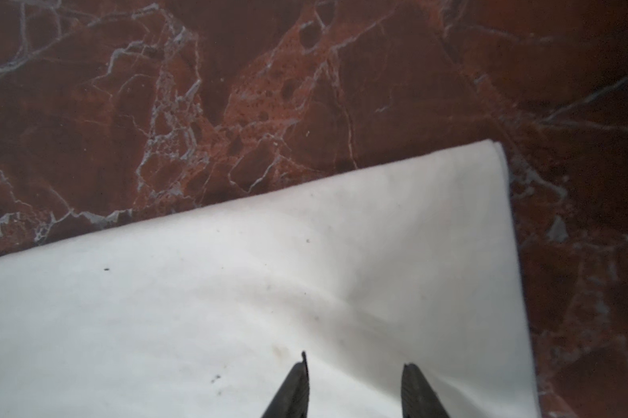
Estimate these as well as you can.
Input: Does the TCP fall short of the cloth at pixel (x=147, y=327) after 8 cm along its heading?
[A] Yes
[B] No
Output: B
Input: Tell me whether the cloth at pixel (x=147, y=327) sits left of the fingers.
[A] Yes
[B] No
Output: A
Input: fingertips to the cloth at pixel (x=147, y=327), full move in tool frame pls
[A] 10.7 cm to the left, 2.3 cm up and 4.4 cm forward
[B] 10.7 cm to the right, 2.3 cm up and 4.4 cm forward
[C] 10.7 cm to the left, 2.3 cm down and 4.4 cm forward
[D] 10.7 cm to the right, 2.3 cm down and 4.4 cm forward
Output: C
